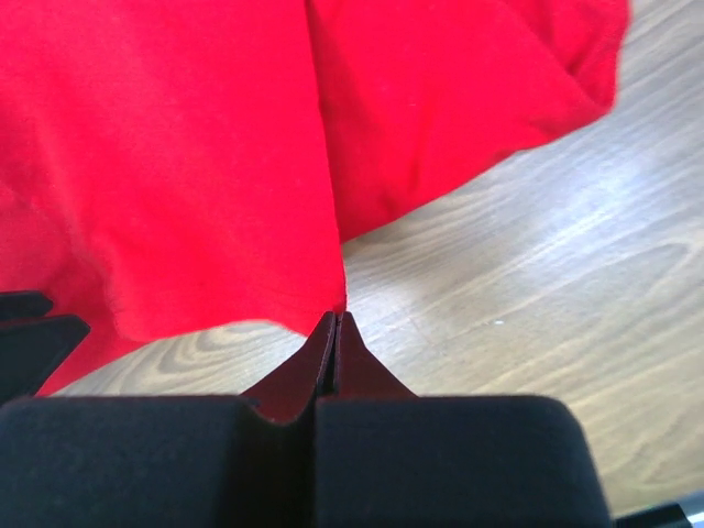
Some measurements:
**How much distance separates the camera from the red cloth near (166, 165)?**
Approximately 19.0 centimetres

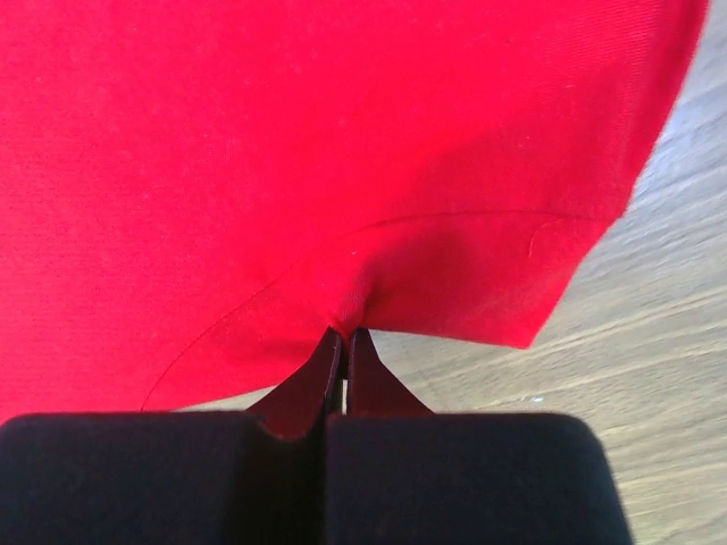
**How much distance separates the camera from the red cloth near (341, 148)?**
Approximately 13.6 centimetres

